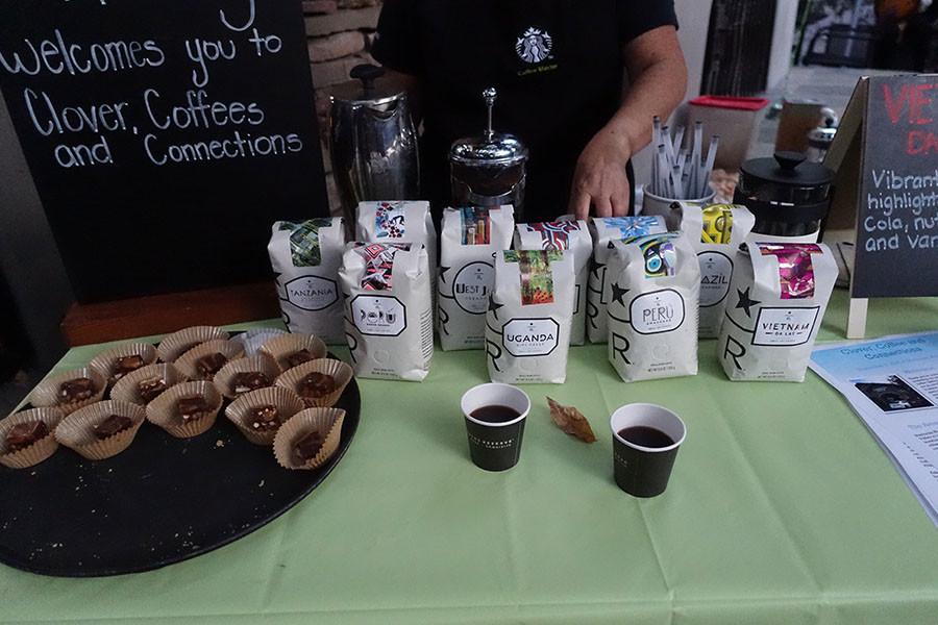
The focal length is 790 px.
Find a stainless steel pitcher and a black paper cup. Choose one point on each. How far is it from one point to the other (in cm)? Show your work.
Stainless steel pitcher: at (371, 140), depth ≈ 86.6 cm
Black paper cup: at (640, 457), depth ≈ 61.0 cm
Difference in the image plane ≈ 38.4 cm
Depth difference = 86.6 − 61.0 = 25.6 cm
Straight-line distance = √(difference in the image plane² + depth difference²) = √(38.4² + 25.6²) = 46.2 cm
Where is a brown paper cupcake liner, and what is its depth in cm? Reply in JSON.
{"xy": [93, 417], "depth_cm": 69.7}
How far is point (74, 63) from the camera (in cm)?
76.8
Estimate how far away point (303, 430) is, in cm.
68.8
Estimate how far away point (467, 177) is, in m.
0.838
